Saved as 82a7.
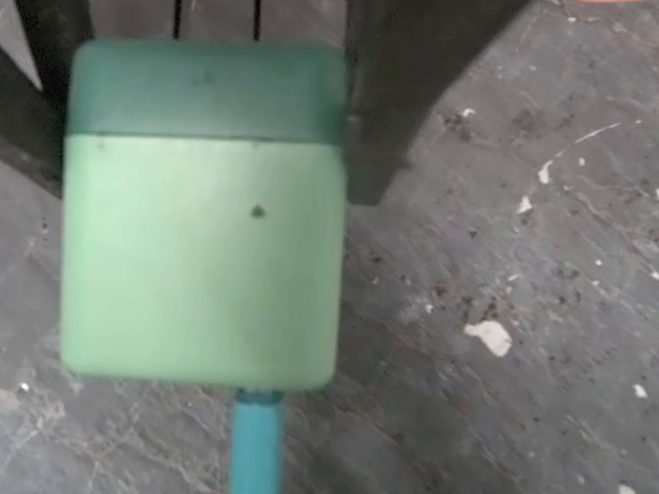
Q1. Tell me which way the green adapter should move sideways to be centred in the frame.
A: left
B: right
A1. B: right

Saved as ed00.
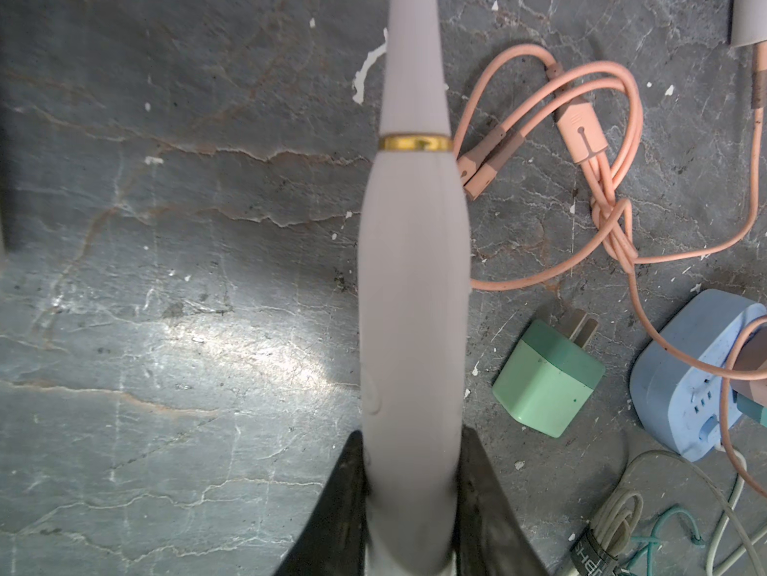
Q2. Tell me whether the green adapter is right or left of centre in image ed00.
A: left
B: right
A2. B: right

